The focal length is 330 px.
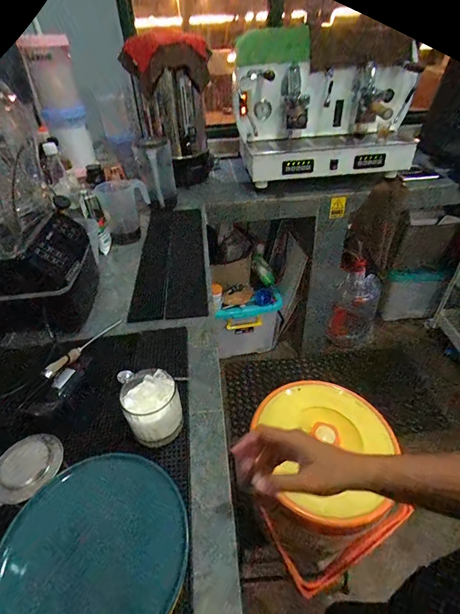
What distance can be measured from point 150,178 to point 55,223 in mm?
506

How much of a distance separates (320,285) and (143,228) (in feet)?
3.117

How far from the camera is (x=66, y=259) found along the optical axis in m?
0.690

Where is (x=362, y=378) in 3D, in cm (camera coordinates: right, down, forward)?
(72.8, 39.2, 180.5)

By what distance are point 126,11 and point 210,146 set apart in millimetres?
630

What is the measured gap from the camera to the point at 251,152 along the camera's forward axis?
132.1 cm

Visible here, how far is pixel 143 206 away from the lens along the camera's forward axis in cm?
110.5

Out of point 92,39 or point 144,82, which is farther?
point 92,39

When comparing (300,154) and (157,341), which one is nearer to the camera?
(157,341)

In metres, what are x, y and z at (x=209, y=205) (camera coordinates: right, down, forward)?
(-0.100, -0.492, 1.602)

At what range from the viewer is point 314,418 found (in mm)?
733

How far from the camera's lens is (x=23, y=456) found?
17.84 inches

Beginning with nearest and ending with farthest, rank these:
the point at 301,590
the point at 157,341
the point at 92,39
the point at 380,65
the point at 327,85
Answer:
the point at 301,590 → the point at 157,341 → the point at 380,65 → the point at 327,85 → the point at 92,39

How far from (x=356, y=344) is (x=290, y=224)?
80.1 cm

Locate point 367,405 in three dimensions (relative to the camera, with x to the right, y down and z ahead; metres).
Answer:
(0.308, 0.221, 0.739)

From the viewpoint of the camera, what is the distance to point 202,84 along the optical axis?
48.93 inches

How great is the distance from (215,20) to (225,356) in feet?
5.102

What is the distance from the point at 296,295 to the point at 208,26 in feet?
4.260

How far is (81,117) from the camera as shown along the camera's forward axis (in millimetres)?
1059

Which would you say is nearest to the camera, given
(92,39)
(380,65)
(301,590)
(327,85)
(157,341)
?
(301,590)

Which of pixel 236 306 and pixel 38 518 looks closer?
pixel 38 518

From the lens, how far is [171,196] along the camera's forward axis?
3.972 feet

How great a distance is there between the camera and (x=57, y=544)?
14.94 inches
